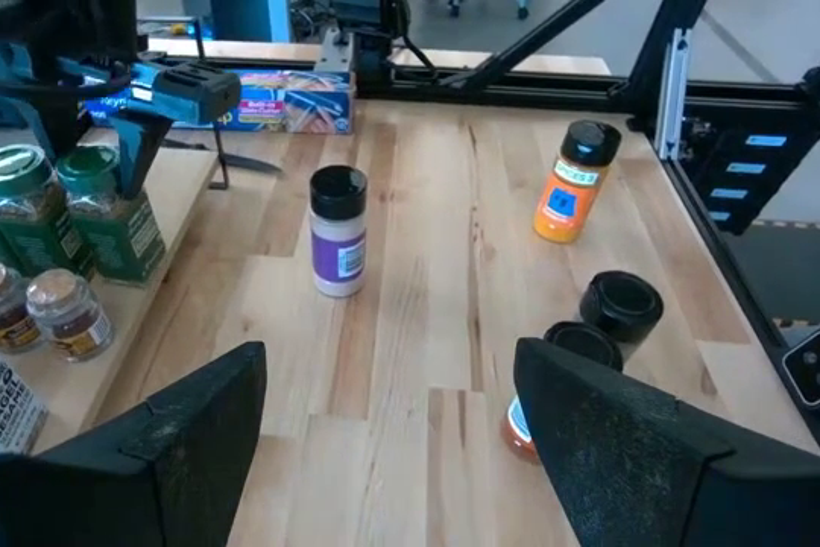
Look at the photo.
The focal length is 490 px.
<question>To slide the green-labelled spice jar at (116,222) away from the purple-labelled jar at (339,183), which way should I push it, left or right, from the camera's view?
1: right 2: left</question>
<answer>2: left</answer>
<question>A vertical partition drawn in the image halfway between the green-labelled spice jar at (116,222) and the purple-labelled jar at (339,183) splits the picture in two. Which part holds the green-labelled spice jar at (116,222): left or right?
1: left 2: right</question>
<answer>1: left</answer>
